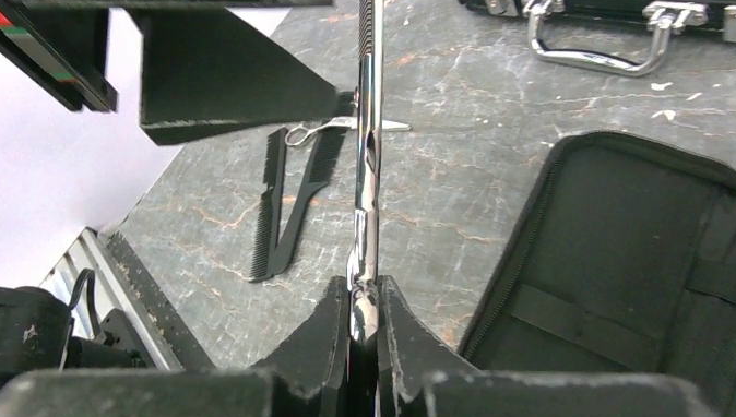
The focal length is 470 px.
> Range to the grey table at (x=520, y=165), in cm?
34 centimeters
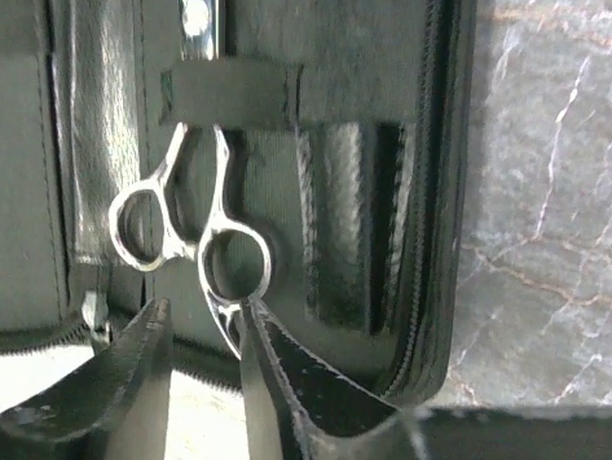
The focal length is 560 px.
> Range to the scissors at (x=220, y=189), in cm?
15 centimeters
